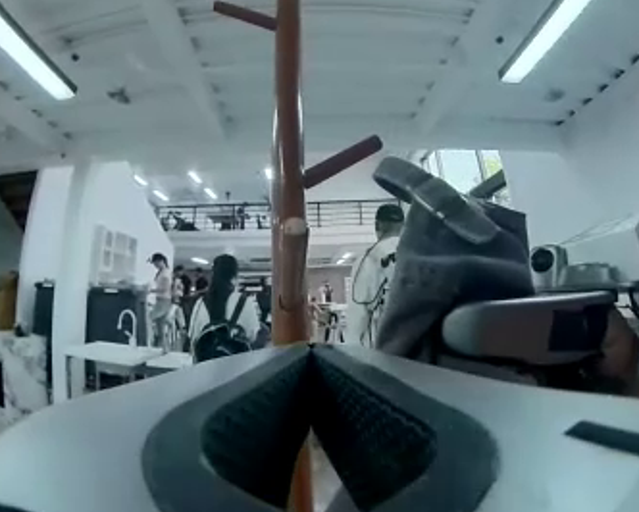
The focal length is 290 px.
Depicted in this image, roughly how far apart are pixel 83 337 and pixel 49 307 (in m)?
0.571

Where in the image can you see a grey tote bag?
(451, 256)

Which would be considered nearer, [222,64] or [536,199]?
[222,64]

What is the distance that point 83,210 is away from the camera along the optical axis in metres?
2.547

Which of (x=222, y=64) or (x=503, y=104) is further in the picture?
(x=503, y=104)

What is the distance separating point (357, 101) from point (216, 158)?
1.623m

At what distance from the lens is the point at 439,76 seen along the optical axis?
2084mm

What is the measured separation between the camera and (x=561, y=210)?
301.1 cm

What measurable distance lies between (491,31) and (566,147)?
2.221m

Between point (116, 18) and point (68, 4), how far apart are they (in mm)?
343

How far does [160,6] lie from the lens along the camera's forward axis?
1.185 metres

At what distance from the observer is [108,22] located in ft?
4.169

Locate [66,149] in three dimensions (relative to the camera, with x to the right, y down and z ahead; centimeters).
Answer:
(-293.8, -111.6, 255.3)

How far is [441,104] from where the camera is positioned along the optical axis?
2215mm

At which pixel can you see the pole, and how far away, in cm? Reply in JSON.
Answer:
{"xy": [291, 172], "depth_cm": 28.6}

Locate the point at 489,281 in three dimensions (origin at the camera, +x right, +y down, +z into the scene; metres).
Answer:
(0.086, 0.015, 0.140)

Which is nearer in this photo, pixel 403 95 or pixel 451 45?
pixel 451 45

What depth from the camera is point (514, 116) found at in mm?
2767

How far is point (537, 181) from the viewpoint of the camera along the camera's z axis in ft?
10.837
